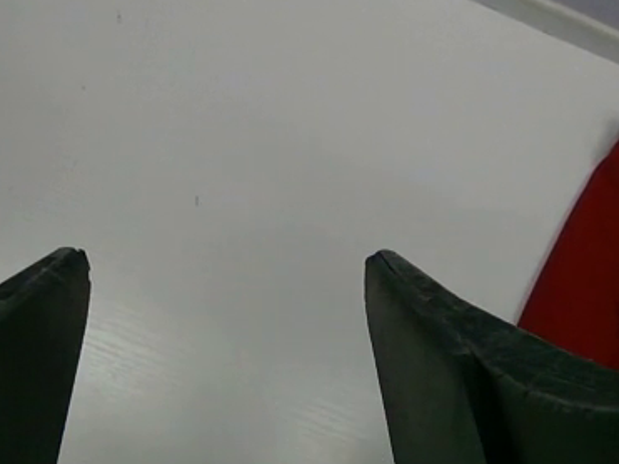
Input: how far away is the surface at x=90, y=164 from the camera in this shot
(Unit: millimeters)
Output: About 405 mm from the camera.
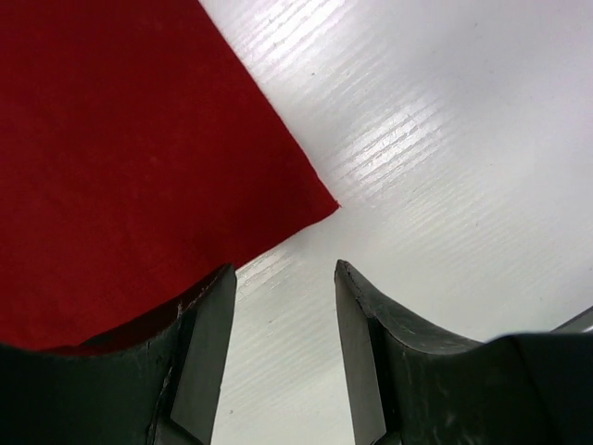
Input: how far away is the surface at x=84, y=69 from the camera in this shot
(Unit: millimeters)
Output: About 152 mm from the camera.
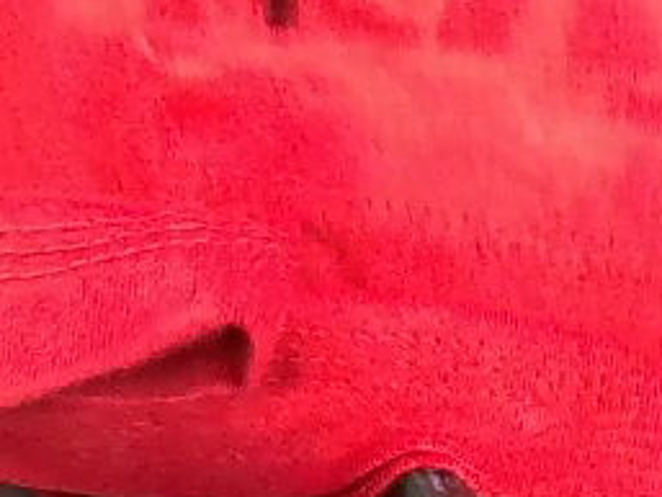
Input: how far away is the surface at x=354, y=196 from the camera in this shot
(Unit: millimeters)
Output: About 137 mm from the camera.
